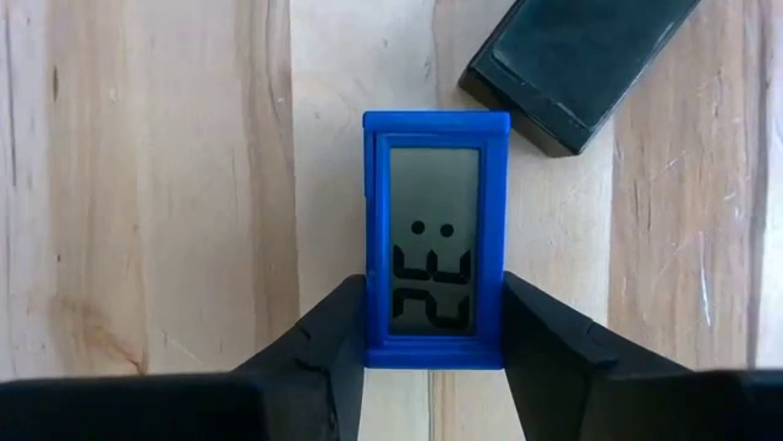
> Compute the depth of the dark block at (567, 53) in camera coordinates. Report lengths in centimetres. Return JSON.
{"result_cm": 9.0}
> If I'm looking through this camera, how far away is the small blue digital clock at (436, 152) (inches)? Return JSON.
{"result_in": 3.5}
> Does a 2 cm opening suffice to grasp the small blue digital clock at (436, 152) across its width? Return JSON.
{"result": false}
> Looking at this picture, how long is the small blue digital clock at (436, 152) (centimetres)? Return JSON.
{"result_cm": 5.8}
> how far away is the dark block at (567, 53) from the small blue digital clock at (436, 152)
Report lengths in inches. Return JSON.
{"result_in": 1.5}
